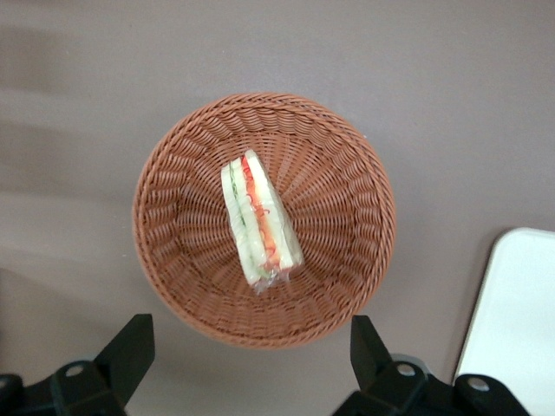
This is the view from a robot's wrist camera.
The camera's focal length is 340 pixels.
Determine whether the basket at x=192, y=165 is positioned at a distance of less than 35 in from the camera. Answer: Yes
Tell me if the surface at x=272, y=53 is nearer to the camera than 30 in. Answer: Yes
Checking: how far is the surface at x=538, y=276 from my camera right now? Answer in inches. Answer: 17
